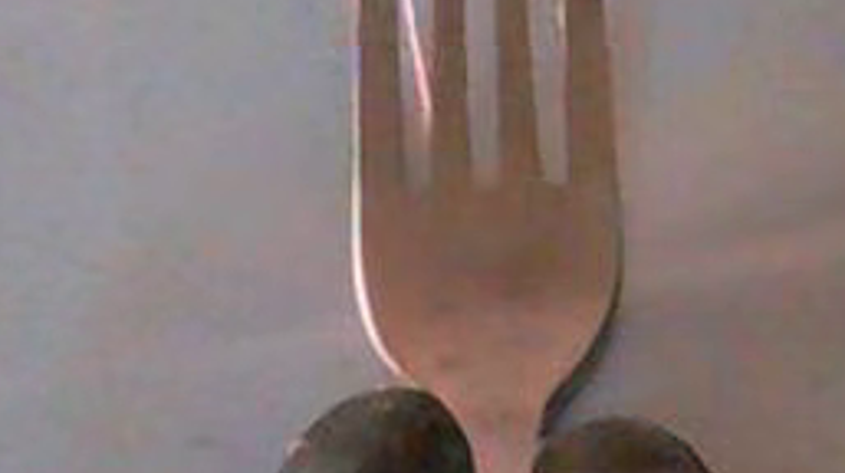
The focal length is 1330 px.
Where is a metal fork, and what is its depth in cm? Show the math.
Position in the image: (481, 274)
Endpoints: (372, 337), (605, 325)
Size in pixels = √((605 − 372)² + (337 − 325)²) = 233 px
Real size ≈ 2.0 cm
Depth = focal length × real size ÷ size in pixels = 1330 × 2.0 ÷ 233 = 11.4 cm
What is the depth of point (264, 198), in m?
0.12
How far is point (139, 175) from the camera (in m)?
0.12
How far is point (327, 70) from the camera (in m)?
0.13
